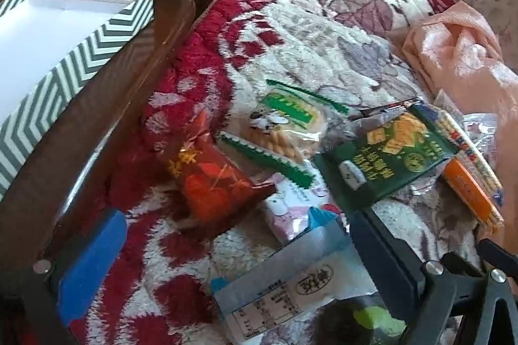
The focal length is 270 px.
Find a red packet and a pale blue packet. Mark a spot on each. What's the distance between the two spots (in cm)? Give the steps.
Red packet: pixel (215, 176), depth ~ 13.8 cm
Pale blue packet: pixel (285, 290), depth ~ 10.1 cm
Difference in the image plane ~ 5.6 cm
Depth difference = 13.8 - 10.1 = 3.7 cm
Total distance = sqrt(difference in the image plane**2 + depth difference**2) = sqrt(5.6**2 + 3.7**2) = 6.7 cm
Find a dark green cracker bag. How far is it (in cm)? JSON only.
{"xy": [385, 163], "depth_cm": 14.6}
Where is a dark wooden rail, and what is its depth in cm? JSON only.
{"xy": [136, 76], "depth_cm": 21.0}
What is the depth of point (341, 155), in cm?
16.0
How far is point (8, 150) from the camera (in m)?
0.12
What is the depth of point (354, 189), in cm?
14.5
